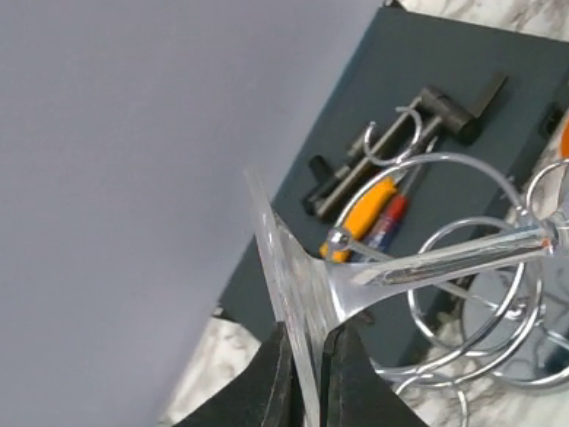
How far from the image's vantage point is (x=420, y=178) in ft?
1.996

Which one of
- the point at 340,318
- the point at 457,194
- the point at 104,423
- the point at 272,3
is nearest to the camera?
the point at 340,318

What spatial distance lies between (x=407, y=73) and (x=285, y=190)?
21.1 cm

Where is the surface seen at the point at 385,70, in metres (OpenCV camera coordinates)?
(0.124, -0.172, 0.700)

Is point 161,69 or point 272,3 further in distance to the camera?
point 272,3

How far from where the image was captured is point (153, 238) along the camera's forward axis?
74.6cm

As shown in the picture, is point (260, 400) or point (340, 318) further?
point (340, 318)

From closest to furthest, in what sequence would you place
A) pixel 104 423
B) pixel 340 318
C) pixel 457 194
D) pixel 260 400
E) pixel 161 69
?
1. pixel 260 400
2. pixel 340 318
3. pixel 457 194
4. pixel 161 69
5. pixel 104 423

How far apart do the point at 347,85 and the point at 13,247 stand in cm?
43.4

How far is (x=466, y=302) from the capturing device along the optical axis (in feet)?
1.805

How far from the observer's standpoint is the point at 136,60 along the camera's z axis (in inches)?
25.88

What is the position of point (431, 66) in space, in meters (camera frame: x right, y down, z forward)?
(0.168, -0.168, 0.654)

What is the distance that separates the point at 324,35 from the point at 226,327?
0.419 m

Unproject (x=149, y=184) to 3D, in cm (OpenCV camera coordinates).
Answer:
(-16.1, -3.4, 71.8)

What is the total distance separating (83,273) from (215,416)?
2.193 feet

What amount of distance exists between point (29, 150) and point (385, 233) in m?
0.382

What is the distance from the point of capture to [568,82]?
1.780ft

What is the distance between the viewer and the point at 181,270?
2.579 feet

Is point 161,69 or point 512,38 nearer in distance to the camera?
point 512,38

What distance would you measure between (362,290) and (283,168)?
2.245 ft

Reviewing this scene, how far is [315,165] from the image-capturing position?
2.312 ft

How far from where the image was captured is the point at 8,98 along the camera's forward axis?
23.74 inches

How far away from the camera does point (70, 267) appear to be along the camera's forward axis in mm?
700
